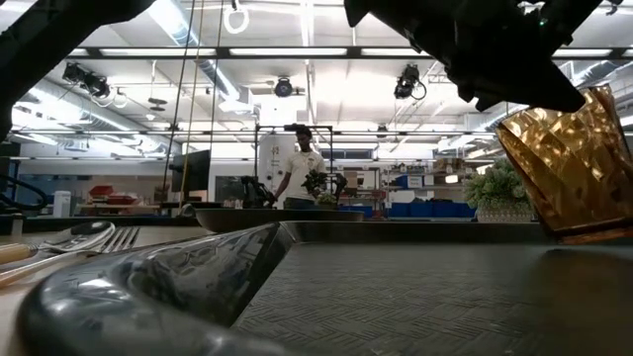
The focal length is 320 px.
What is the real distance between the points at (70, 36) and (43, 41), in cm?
2.7
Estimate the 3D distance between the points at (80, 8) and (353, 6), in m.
0.293
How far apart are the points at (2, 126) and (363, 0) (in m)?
0.435
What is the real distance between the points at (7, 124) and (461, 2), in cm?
49.8
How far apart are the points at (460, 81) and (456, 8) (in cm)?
14.5
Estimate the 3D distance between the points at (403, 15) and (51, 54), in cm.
38.8
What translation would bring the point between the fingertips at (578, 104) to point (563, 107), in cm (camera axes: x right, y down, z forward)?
-0.7, 0.1, 0.6
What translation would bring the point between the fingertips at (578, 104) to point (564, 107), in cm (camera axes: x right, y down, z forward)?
-1.0, 0.2, 0.1
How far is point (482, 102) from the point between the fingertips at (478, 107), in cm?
1.2
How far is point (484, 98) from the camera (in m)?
0.510
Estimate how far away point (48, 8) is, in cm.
34.4
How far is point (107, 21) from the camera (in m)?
0.376
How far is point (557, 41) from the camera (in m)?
0.449
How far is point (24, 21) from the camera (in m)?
0.348
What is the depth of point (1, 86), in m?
0.361
